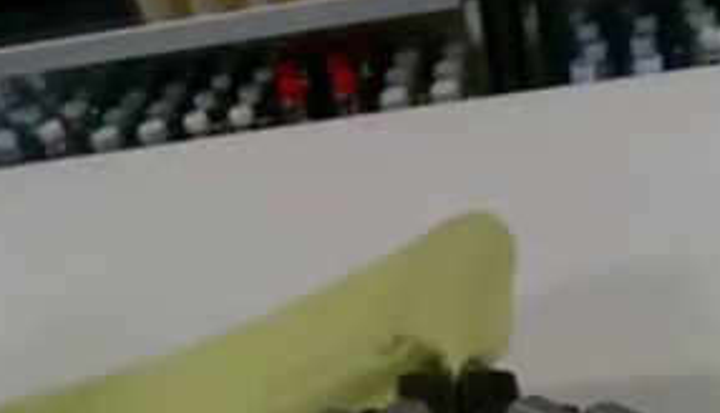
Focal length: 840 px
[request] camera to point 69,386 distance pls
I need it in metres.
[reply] 0.405 m
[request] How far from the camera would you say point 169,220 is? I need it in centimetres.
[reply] 52.5 cm
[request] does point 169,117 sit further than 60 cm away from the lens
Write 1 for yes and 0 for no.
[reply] 1
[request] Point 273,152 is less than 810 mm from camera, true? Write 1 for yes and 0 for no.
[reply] 1
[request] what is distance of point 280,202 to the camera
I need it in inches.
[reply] 20.1 in
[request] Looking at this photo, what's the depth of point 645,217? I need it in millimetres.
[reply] 413 mm
